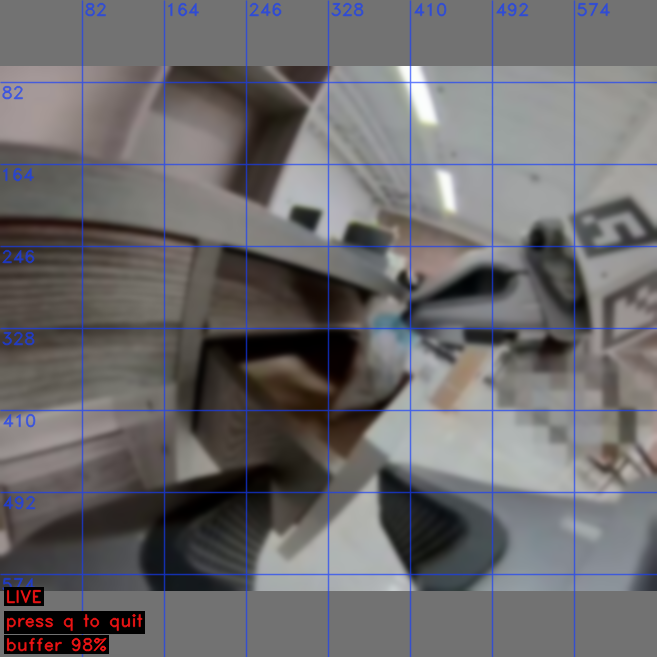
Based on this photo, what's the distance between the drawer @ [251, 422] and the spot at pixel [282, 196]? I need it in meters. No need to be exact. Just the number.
4.1
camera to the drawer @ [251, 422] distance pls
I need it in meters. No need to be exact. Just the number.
0.1
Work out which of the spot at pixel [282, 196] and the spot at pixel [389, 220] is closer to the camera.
spot at pixel [282, 196]
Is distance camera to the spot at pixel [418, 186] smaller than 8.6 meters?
Yes.
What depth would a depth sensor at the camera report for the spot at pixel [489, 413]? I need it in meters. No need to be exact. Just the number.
2.2
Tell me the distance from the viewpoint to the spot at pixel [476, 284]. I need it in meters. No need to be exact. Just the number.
0.2
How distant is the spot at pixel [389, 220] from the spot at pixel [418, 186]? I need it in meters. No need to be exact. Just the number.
1.3
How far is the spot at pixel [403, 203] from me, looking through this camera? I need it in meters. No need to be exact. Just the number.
4.9
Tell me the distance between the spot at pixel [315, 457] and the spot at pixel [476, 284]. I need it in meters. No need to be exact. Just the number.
0.2
